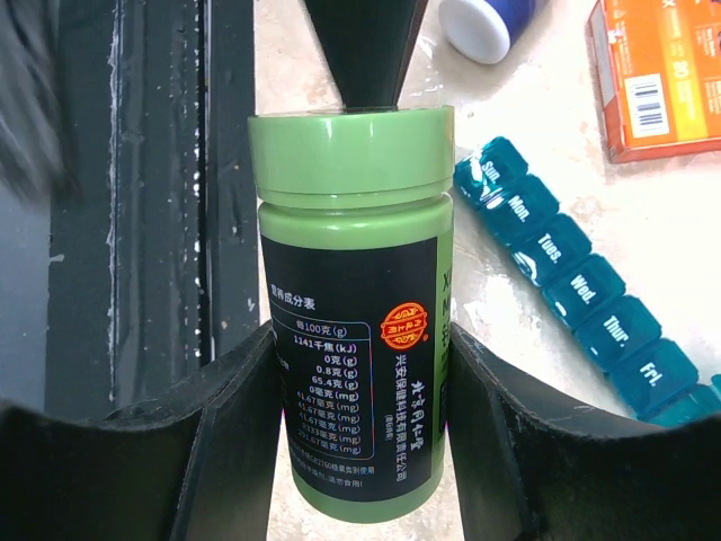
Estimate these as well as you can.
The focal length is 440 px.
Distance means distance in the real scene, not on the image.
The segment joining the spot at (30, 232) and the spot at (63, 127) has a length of 8.0 cm.
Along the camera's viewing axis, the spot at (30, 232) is 31.4 cm out.
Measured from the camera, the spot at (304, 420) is 11.6 cm away.
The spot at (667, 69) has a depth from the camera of 24.8 cm.
